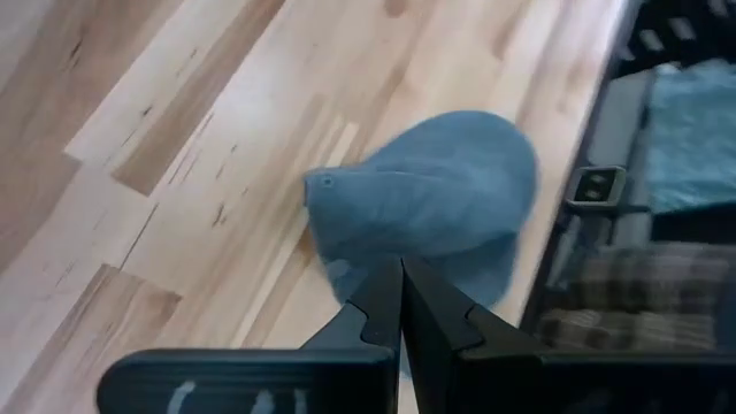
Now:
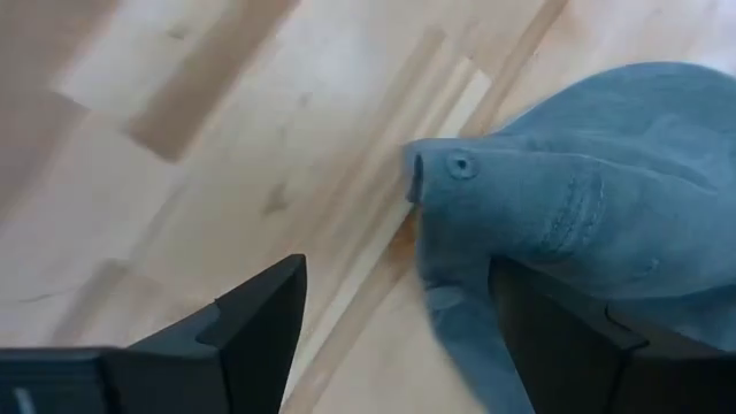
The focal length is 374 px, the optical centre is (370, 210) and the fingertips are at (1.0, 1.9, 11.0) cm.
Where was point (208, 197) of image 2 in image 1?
[172, 217]
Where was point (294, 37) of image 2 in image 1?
[223, 108]
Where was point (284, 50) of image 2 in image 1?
[217, 117]
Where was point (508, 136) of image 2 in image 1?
[367, 163]
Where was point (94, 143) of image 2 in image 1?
[92, 185]
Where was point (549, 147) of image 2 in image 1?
[387, 168]
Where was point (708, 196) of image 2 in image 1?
[468, 188]
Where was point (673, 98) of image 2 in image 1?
[468, 134]
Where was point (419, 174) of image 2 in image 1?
[306, 189]
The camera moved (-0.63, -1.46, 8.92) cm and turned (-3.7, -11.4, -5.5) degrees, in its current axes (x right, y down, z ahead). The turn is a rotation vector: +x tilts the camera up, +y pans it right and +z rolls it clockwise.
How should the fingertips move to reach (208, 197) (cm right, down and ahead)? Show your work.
In image 1: (172, 217)
Lens distortion: small
Without the rotation = (172, 217) rotated by (3.7, 11.4, 5.5) degrees = (260, 179)
Parallax in x = 260 − 208 = 52 px
Pixels from centre = 260 − 370 = -110 px
Depth = (focal length × move right − pixels from centre × move ahead) / parallax = (374 × (-0.63) − (-110) × 8.92) / 52 = (-235.62 − (-981.2)) / 52 = 745.58 / 52 = 14.3 cm
Right of the camera = (x − centre x) × depth / focal length = (208 − 370) × 14.3 / 374 = -6.2 cm
Down from the camera = (y − centre y) × depth / focal length = (197 − 210) × 14.3 / 374 = -0.5 cm
Offset = (right, down, depth) − fingertips = (-6.2, -0.5, 14.3) − (1.0, 1.9, 11.0) = (-7.2, -2.4, 3.3) cm
If I closed now, would that point be between the fingertips? no
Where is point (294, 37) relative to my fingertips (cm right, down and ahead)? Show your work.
In image 1: (223, 108)
Lens distortion: small
Without the rotation = (223, 108) rotated by (3.7, 11.4, 5.5) degrees = (313, 78)
Parallax in y = 78 − 37 = 41 px
Pixels from centre = 78 − 210 = -132 px
Depth = (focal length × move down − pixels from centre × move ahead) / parallax = (374 × (-1.46) − (-132) × 8.92) / 41 = (-546.04 − (-1177.44)) / 41 = 631.4 / 41 = 15.4 cm
Right of the camera = (x − centre x) × depth / focal length = (294 − 370) × 15.4 / 374 = -3.1 cm
Down from the camera = (y − centre y) × depth / focal length = (37 − 210) × 15.4 / 374 = -7.1 cm
Offset = (right, down, depth) − fingertips = (-3.1, -7.1, 15.4) − (1.0, 1.9, 11.0) = (-4.1, -9.0, 4.4) cm
If I closed now, would that point be between the fingertips? no
